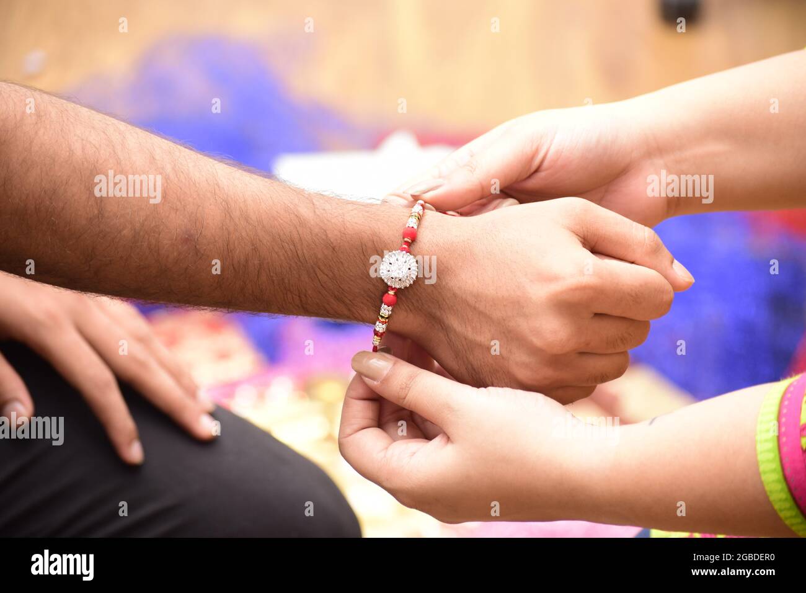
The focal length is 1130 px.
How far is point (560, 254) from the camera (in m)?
0.482
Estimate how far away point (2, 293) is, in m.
0.507
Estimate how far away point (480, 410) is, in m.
0.456
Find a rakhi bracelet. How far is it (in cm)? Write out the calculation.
Position in the image: (398, 271)
Edges: (372, 350), (421, 200)
Size in the image = √((421 − 372)² + (350 − 200)²) = 158 px
Real size ≈ 6.8 cm
Distance = focal length × real size ÷ size in the image = 1130 × 6.8 ÷ 158 = 48.6 cm
